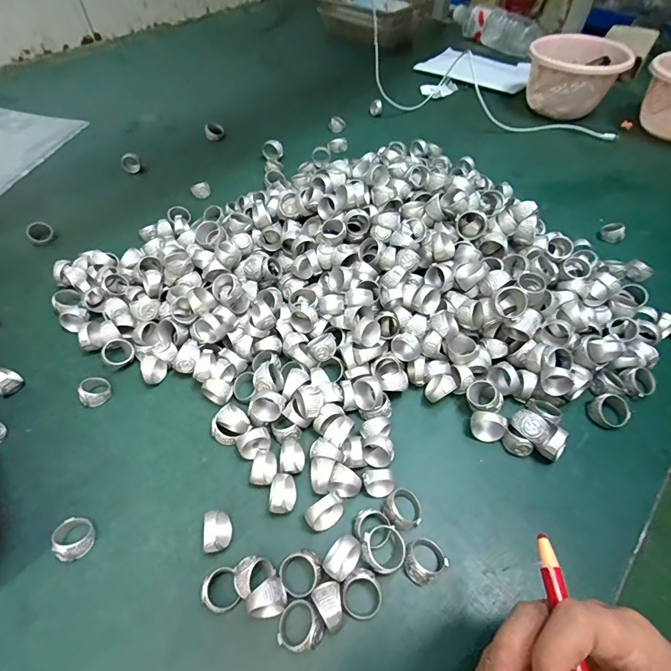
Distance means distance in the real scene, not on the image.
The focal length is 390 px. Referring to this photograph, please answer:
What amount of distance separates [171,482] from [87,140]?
57.2 cm

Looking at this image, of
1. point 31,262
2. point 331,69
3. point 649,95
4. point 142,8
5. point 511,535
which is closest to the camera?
point 511,535

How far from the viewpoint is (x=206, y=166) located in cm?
55.7

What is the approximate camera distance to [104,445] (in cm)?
31.9

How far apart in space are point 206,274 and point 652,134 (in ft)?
2.461

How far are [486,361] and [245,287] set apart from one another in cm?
23.2

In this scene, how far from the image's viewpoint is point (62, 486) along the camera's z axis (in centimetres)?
30.2

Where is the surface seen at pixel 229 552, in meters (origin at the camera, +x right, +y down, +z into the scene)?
(-0.073, 0.149, 0.274)

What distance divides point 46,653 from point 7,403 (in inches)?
7.87

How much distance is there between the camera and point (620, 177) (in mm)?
559

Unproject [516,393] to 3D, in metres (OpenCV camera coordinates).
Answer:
(0.155, 0.050, 0.342)

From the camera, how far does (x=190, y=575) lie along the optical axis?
266 millimetres

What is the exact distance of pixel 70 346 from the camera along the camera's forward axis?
378mm

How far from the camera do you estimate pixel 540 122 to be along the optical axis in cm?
67.9

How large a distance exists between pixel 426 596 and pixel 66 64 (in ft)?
3.534

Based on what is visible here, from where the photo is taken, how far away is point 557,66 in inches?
23.34

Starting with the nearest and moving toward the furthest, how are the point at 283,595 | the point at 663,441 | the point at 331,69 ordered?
the point at 283,595
the point at 663,441
the point at 331,69

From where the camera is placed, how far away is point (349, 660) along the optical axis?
0.238 m

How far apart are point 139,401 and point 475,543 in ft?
0.944

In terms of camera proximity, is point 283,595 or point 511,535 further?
point 511,535

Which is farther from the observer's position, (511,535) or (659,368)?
(659,368)

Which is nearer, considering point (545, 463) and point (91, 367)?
point (545, 463)

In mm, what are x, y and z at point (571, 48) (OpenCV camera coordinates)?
(405, -494, 673)
